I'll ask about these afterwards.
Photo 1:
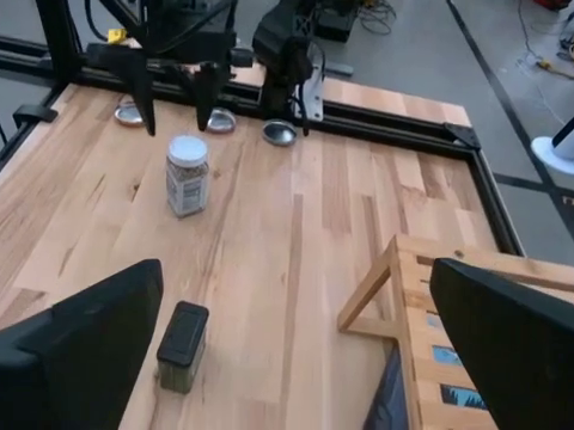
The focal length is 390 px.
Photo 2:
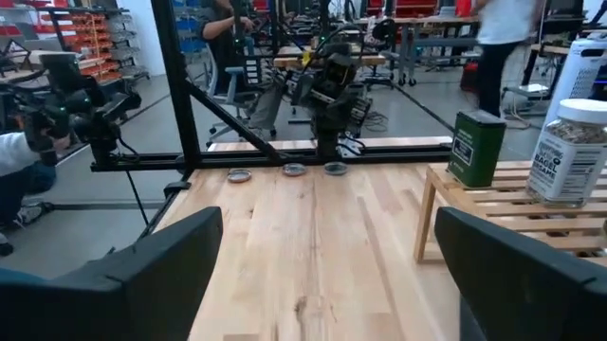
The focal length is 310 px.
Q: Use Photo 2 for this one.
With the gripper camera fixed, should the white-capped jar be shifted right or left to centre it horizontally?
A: Left
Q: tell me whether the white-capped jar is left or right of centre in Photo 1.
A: Left
